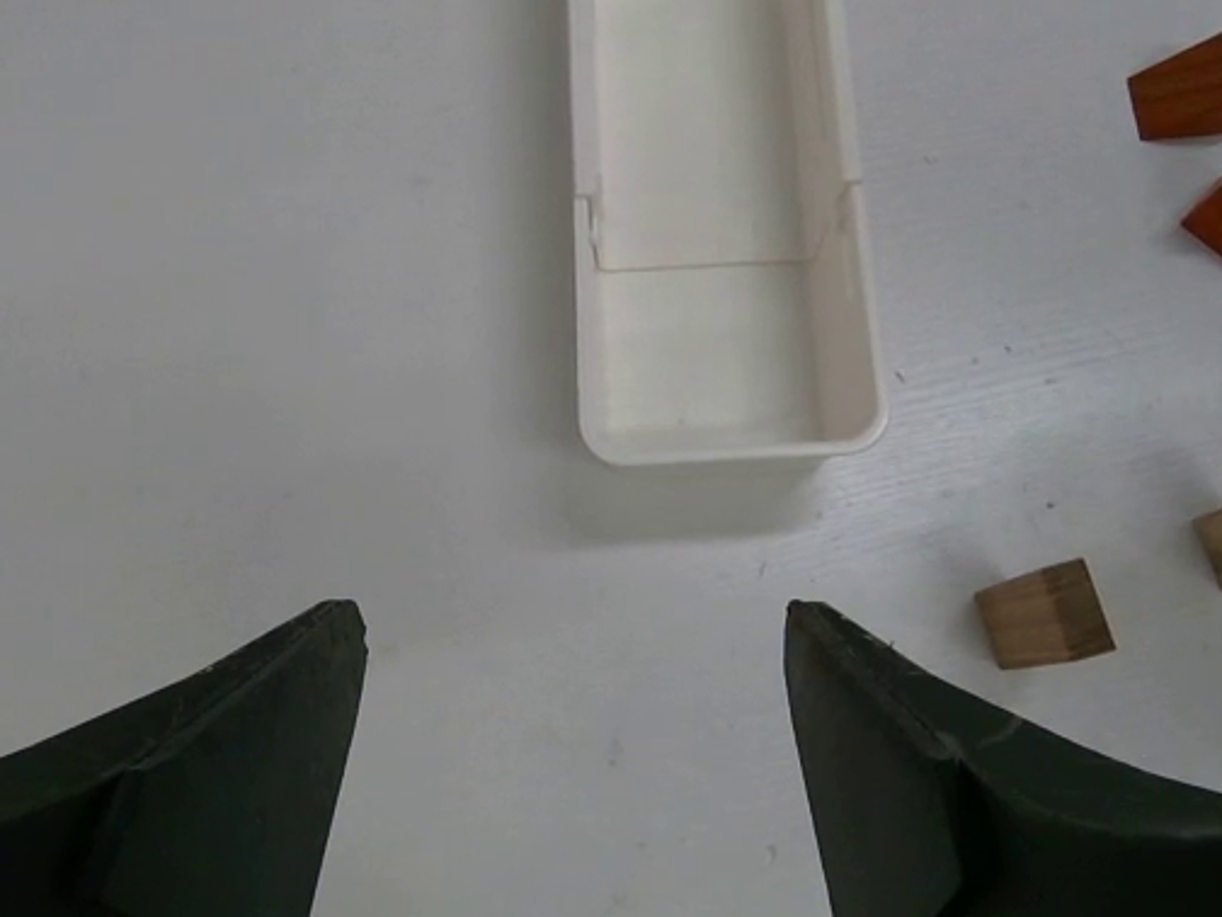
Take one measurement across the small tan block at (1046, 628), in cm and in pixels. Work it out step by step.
True size ≈ 2.8 cm
Edges: (1029, 576), (1059, 664)
Size in the image = √((1059 − 1029)² + (664 − 576)²) = 93 px
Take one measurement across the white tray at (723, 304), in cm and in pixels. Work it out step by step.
True size ≈ 9.6 cm
Edges: (576, 195), (860, 186)
Size in the image = √((860 − 576)² + (195 − 186)²) = 284 px
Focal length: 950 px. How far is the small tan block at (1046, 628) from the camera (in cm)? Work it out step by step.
Distance from the camera = focal length × true size / size in the image = 950 × 2.8 / 93 = 28.6 cm
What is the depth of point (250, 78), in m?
0.398
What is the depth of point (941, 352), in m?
0.366
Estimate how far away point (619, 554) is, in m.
0.354
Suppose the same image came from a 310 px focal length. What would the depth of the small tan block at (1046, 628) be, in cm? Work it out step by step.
Distance from the camera = focal length × true size / size in the image = 310 × 2.8 / 93 = 9.3 cm
